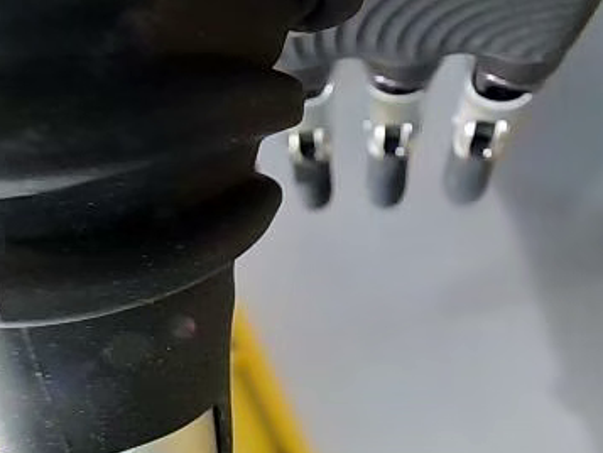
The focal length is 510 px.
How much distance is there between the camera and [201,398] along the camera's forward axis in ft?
0.272

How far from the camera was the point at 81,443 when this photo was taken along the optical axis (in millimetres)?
77

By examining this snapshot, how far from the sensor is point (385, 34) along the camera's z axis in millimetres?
112

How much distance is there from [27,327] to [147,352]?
0.052 feet

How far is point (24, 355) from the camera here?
0.227 feet

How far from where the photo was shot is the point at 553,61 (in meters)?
0.129

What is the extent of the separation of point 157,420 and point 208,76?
0.053 m

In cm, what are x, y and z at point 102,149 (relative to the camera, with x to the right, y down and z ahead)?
(-2.0, -0.8, 5.3)

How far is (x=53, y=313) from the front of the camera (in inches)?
2.33

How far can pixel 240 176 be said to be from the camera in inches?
2.89

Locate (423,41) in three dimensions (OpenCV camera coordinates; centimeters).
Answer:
(2.7, -4.0, 11.5)

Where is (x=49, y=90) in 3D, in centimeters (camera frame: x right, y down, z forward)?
(-2.4, -1.3, 5.1)

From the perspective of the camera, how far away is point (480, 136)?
6.94 inches

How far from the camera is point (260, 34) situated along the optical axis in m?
0.066

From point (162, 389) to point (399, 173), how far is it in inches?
5.84

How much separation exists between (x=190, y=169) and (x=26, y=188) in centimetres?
1.8
